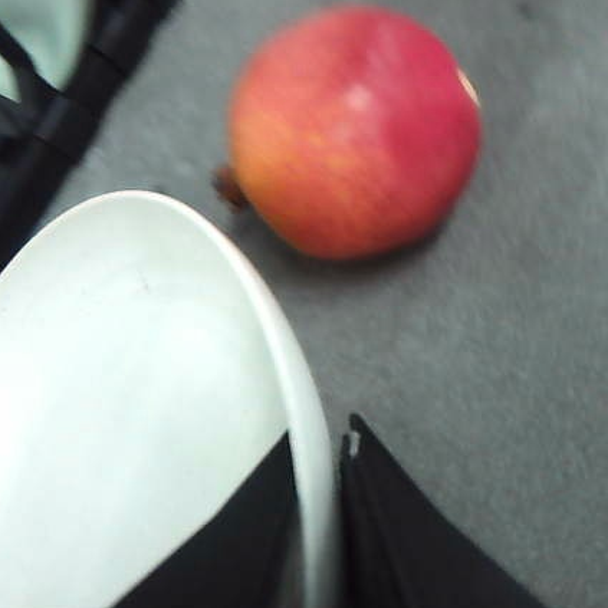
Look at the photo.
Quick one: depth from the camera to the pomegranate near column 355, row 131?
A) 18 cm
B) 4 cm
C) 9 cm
A)
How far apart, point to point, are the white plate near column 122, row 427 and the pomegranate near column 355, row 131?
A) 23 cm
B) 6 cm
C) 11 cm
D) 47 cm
C)
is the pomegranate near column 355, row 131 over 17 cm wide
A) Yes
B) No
B)
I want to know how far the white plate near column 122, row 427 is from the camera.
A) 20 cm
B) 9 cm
A)
